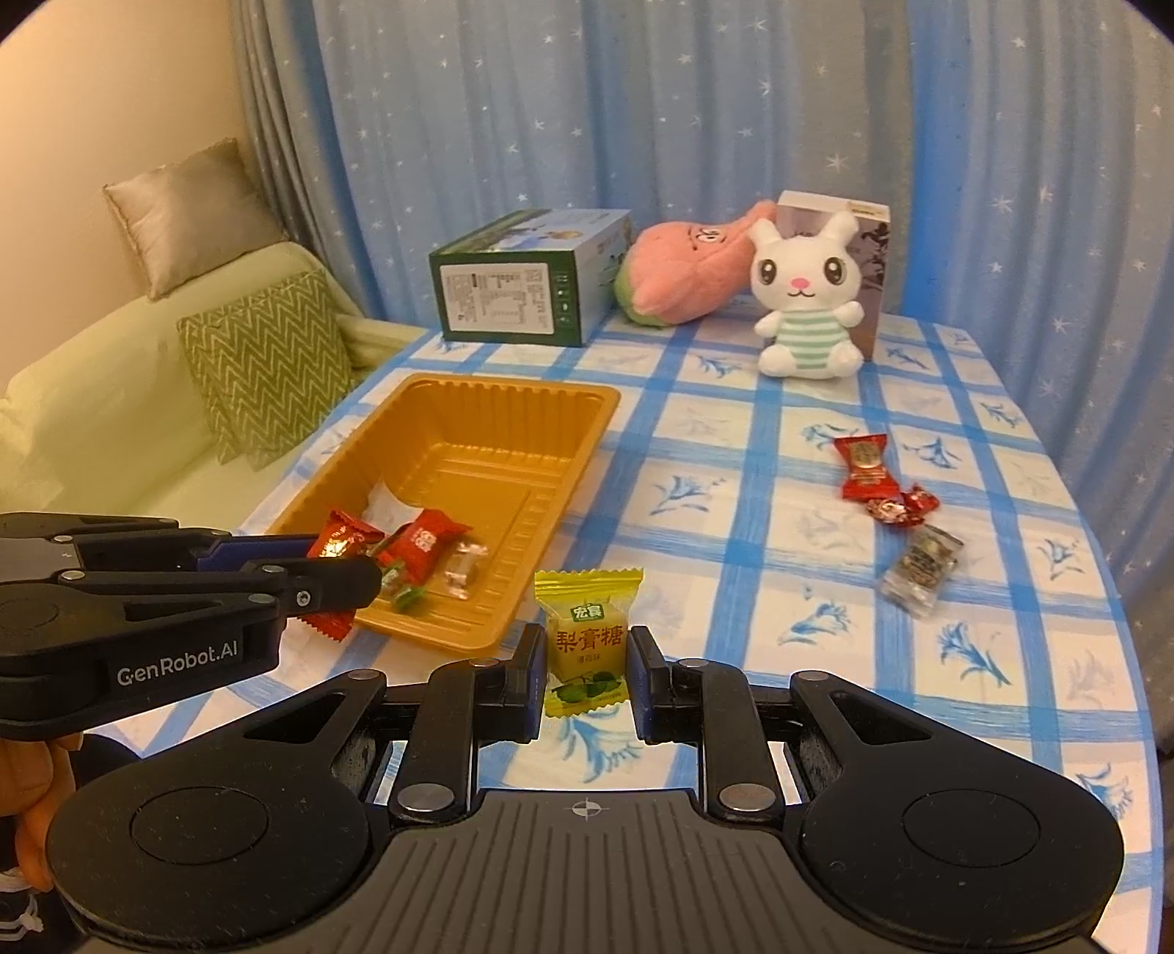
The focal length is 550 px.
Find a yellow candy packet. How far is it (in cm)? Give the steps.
Location: (588, 604)
Endpoints: (588, 570), (592, 709)
Apparent size = √((592 - 588)² + (709 - 570)²) = 139 px
True size ≈ 3.7 cm
Depth = focal length · true size / apparent size = 550 · 3.7 / 139 = 14.6 cm
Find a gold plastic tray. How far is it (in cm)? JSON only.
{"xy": [495, 452], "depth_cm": 51.8}
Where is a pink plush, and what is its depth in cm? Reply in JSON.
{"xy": [682, 269], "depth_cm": 61.9}
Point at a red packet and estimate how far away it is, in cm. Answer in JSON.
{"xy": [870, 481], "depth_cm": 41.7}
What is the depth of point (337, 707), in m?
0.081
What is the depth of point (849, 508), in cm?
42.3
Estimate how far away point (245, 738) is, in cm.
6.2
